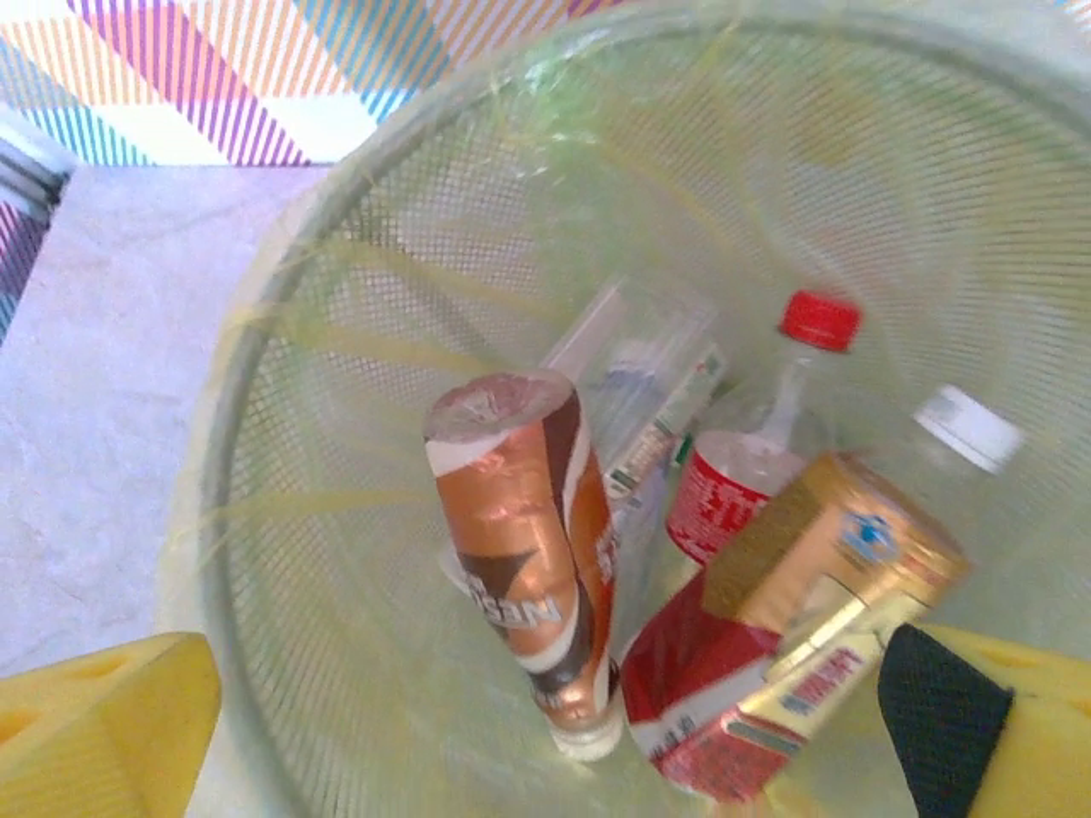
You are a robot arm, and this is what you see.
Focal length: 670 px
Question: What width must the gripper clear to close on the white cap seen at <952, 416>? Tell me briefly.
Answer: About 1.7 centimeters, judging by the image.

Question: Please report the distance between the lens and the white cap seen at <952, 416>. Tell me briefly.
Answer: About 22.9 centimeters.

